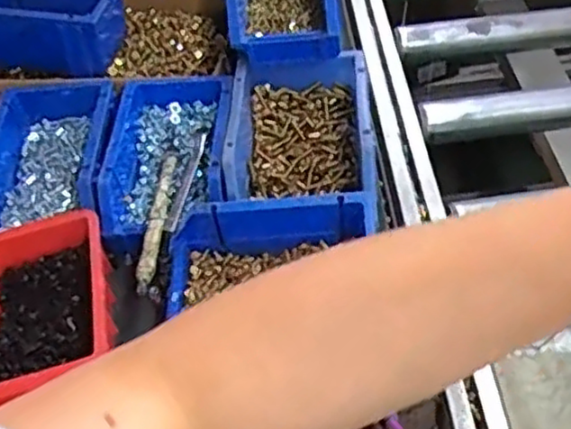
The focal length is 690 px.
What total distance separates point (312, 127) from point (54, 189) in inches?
9.38

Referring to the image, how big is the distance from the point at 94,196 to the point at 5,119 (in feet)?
0.466

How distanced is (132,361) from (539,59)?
1065mm

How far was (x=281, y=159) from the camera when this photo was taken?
630 mm

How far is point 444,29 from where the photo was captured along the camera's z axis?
84.5 centimetres

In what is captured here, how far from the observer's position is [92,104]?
2.229 ft

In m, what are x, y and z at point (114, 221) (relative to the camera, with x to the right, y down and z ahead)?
(-0.140, 0.005, 0.591)

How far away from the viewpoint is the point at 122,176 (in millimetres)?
619

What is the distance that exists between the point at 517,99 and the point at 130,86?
41.5 cm

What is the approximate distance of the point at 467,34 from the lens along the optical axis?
0.836 metres

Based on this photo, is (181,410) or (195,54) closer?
(181,410)

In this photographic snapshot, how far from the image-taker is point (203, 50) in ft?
2.390

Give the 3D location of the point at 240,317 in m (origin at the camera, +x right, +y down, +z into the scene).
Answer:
(-0.016, 0.039, 0.267)

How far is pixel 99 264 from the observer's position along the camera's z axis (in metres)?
0.555

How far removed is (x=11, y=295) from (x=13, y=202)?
0.088 m

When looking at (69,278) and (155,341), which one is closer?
(155,341)

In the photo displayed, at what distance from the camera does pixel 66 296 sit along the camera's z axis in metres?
0.574

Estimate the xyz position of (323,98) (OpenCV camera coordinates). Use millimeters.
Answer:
(37, -111, 657)

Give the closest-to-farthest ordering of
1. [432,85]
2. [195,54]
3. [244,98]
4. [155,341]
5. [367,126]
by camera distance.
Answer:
[155,341]
[367,126]
[244,98]
[195,54]
[432,85]

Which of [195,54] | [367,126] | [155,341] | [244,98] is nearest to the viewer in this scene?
[155,341]

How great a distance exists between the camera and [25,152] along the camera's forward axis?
0.658 metres

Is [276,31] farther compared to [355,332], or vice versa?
[276,31]
